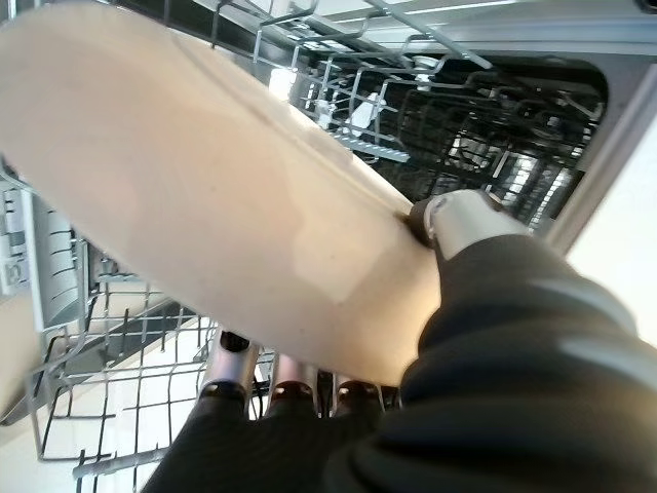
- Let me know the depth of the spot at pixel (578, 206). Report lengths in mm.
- Close to 176 millimetres.
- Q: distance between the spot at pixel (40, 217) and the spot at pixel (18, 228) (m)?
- Best guess: 0.019 metres.
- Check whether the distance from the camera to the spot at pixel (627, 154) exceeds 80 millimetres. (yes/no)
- Yes
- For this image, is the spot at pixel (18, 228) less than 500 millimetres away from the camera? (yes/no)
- Yes
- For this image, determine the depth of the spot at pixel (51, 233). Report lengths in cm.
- About 25.9 centimetres from the camera.
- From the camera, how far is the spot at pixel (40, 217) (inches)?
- Estimated at 9.8 inches.
